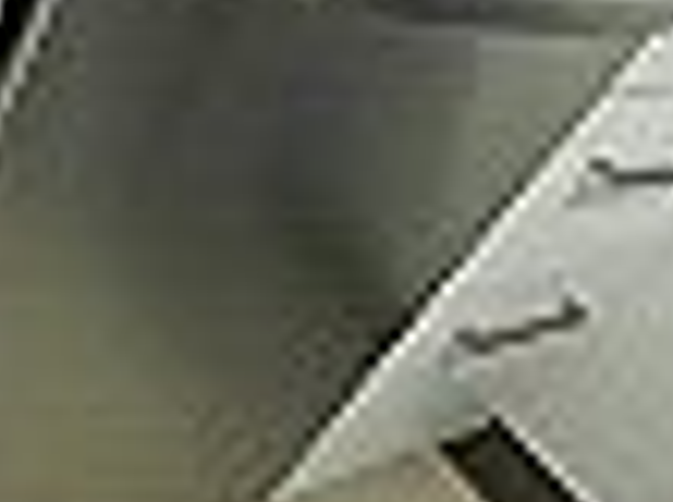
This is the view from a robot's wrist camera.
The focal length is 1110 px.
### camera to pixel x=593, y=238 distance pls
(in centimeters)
128.6 centimeters

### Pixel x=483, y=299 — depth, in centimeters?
120.6 centimeters

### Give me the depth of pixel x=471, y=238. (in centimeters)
105.4 centimeters

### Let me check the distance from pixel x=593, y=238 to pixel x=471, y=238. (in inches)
11.0 inches

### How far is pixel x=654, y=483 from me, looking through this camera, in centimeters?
151.6 centimeters

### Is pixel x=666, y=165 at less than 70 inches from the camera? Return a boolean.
true

